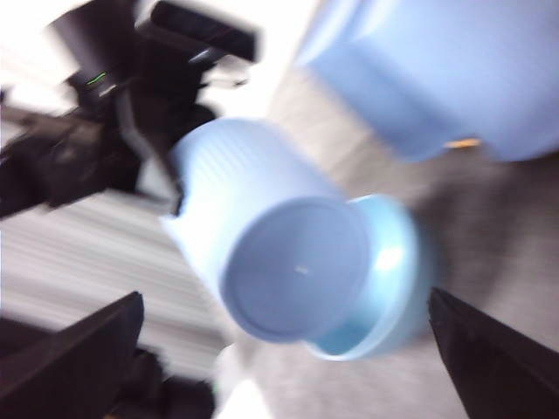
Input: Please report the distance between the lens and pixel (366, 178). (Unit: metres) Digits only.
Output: 0.409
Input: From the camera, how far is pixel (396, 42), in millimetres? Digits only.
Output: 185
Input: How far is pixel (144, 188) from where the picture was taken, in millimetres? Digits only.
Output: 219
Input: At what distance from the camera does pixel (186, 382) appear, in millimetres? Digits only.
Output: 484
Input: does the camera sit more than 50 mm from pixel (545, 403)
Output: yes
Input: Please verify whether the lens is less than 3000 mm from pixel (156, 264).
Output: yes
